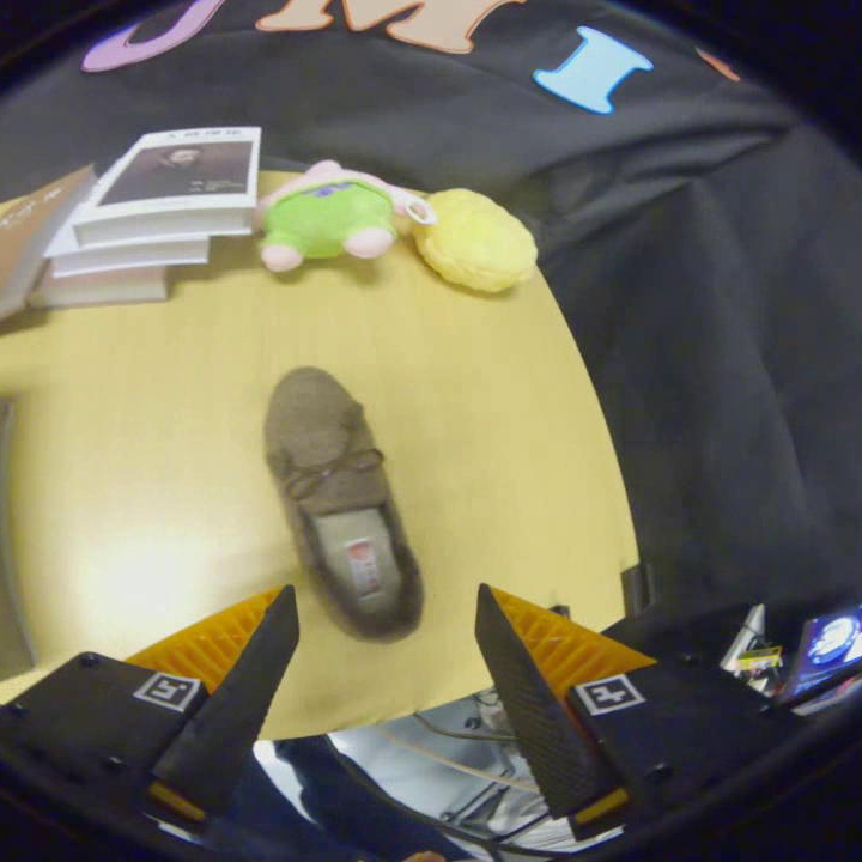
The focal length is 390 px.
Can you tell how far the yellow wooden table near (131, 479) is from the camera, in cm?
26.2
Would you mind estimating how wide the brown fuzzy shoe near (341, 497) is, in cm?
7.4
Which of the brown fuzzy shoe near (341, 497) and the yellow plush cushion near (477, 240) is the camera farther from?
yellow plush cushion
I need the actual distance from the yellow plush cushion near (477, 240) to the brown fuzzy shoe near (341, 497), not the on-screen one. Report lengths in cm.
38.6
